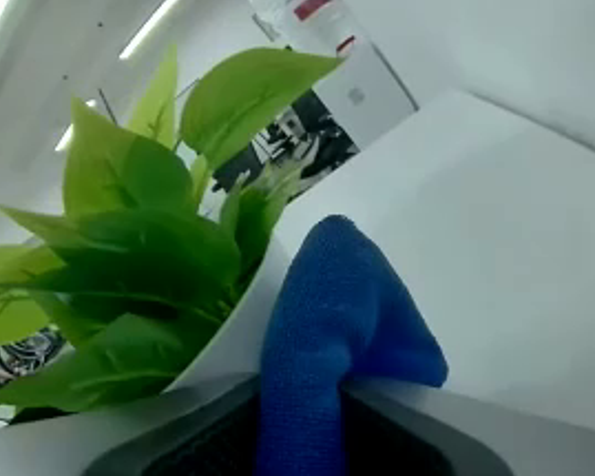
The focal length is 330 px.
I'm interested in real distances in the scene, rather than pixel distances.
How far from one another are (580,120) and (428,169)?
0.490 feet

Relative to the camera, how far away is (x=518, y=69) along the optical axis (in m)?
0.21

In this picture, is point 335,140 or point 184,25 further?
point 184,25

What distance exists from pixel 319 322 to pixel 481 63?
1.074 feet

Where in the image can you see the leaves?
(131, 260)

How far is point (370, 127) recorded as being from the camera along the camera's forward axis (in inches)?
49.77

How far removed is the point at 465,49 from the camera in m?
0.30

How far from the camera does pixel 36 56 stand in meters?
3.16

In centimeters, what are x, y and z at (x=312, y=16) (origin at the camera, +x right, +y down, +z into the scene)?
(5.2, -83.0, 110.0)

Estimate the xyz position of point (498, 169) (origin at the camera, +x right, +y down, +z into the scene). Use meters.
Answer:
(0.154, -0.050, 0.227)

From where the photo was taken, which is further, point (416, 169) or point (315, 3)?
point (315, 3)

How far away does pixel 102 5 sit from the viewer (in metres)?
3.30

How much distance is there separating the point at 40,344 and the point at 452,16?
8.634 ft

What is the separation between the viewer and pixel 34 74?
11.218ft

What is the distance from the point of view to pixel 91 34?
3686mm

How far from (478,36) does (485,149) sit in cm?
10.3

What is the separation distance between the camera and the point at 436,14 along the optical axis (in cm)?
30.1

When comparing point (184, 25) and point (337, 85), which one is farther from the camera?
point (184, 25)

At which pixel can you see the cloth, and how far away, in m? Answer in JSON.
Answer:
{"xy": [315, 370], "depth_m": 0.085}
